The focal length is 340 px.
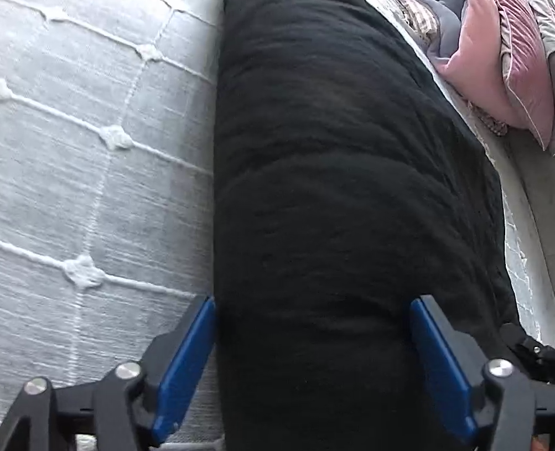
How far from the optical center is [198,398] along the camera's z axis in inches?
5.34

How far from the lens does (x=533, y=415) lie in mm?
50

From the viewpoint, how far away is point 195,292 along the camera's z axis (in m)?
0.16

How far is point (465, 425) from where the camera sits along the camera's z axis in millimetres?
60

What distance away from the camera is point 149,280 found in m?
0.14

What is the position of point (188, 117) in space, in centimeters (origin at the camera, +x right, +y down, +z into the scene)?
(-5.4, -6.4, 19.2)

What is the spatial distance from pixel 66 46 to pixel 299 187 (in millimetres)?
160

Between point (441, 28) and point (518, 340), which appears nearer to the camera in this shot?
point (518, 340)

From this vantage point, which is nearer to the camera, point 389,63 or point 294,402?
point 294,402

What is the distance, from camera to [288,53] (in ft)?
0.52

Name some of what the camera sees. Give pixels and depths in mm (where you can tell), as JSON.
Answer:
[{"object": "large black garment", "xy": [342, 177], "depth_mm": 126}, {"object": "grey bedspread", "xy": [21, 117]}]

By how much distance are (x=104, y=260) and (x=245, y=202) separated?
0.223ft

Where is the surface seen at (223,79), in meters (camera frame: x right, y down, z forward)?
(-0.032, -0.082, 0.178)

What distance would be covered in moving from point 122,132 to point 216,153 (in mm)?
53

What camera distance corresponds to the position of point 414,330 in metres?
0.11

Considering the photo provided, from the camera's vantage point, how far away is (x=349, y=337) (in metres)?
0.11

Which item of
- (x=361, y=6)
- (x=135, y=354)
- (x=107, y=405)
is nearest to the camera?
(x=107, y=405)

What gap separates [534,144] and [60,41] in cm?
134.7
